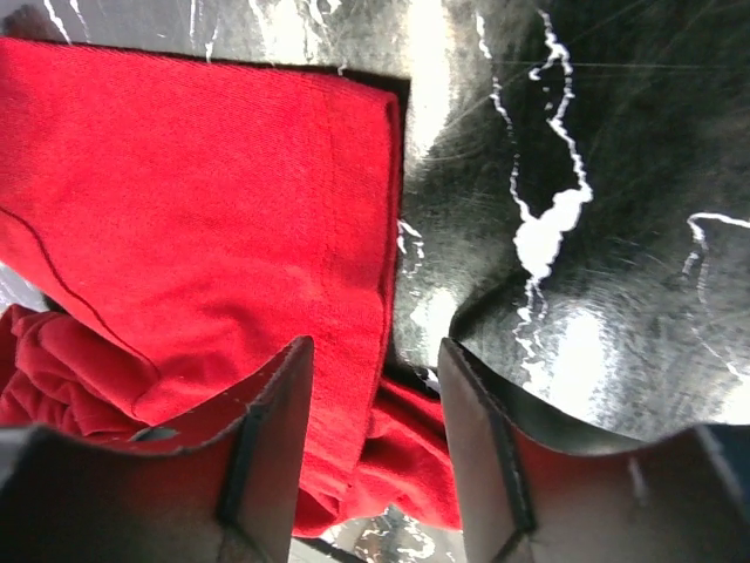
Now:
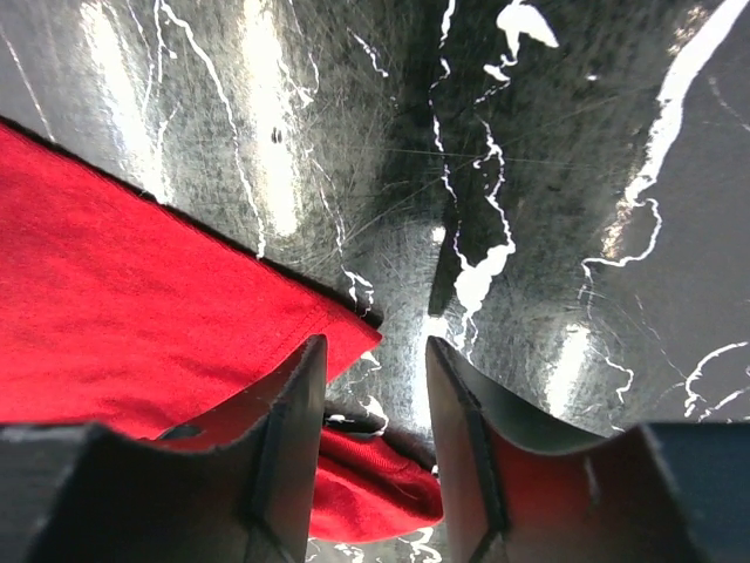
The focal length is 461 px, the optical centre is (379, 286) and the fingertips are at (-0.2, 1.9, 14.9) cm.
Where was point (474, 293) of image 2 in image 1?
[539, 254]
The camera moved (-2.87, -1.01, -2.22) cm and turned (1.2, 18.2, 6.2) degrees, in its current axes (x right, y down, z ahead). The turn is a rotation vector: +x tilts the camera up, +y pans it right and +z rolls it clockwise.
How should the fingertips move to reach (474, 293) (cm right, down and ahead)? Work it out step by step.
In image 1: (539, 254)
Lens distortion: small
Without the rotation = (539, 254) rotated by (-1.2, -18.2, -6.2) degrees = (383, 257)
Parallax in x = 383 − 474 = -91 px
Pixels from centre = 383 − 379 = 4 px
Depth = (focal length × move right − pixels from centre × move ahead) / parallax = (461 × (-2.87) − 4 × (-2.22)) / (-91) = (-1323.07 − (-8.88)) / (-91) = -1314.19 / (-91) = 14.4 cm
Right of the camera = (x − centre x) × depth / focal length = (474 − 379) × 14.4 / 461 = 3.0 cm
Down from the camera = (y − centre y) × depth / focal length = (293 − 286) × 14.4 / 461 = 0.2 cm
From the fingertips = (right, down, depth) − fingertips = (3.0, 0.2, 14.4) − (-0.2, 1.9, 14.9) = (3.2, -1.7, -0.5) cm
Between the fingers? maybe
